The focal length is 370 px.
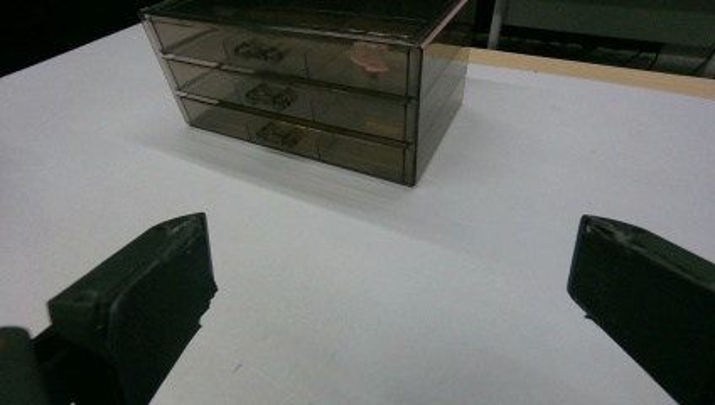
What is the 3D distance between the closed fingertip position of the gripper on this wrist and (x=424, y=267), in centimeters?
11.5

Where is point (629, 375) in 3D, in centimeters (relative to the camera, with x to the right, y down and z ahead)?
(12.6, 8.0, 16.8)

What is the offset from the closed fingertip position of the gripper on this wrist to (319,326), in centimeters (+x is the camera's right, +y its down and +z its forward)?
(-2.9, 6.0, 8.4)

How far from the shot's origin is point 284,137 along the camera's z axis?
295 mm

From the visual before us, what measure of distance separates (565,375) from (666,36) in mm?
1706

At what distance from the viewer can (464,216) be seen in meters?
0.246

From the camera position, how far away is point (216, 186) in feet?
0.940

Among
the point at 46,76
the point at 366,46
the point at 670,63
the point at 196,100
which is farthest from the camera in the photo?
the point at 670,63

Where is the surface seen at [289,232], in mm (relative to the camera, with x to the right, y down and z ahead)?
(-45, 20, 247)

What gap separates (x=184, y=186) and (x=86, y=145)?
133 mm

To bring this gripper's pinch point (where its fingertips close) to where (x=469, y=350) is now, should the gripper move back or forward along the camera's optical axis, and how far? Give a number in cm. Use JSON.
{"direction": "forward", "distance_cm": 6.9}

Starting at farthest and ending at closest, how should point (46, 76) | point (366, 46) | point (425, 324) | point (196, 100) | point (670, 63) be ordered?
point (670, 63), point (46, 76), point (196, 100), point (366, 46), point (425, 324)

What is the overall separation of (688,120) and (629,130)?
5.5 centimetres

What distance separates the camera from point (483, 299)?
0.659 feet

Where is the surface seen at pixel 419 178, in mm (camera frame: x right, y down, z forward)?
(46, -18, 272)

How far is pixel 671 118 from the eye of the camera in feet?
1.021

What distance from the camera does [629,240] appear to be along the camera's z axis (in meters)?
0.073

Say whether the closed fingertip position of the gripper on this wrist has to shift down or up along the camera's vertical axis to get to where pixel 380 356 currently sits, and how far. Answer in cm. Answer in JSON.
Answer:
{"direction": "down", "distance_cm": 7.1}

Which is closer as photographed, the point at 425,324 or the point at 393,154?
the point at 425,324

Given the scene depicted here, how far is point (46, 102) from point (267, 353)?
1.384ft

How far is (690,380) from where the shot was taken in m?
0.063

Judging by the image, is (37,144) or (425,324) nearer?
(425,324)

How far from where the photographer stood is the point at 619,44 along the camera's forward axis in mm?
1632

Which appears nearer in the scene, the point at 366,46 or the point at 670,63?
the point at 366,46

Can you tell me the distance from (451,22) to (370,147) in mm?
97

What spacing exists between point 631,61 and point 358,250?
6.325 feet

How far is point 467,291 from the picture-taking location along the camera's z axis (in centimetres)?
20.6
